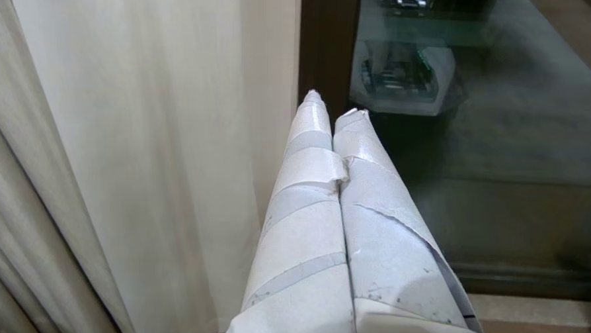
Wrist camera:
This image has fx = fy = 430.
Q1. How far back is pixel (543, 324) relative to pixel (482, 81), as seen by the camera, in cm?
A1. Looks like 40.1 cm.

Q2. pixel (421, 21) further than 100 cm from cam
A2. no

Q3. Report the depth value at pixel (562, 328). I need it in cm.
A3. I'd estimate 132.5 cm.

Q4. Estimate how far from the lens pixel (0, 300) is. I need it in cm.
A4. The camera is 95.7 cm from pixel (0, 300).

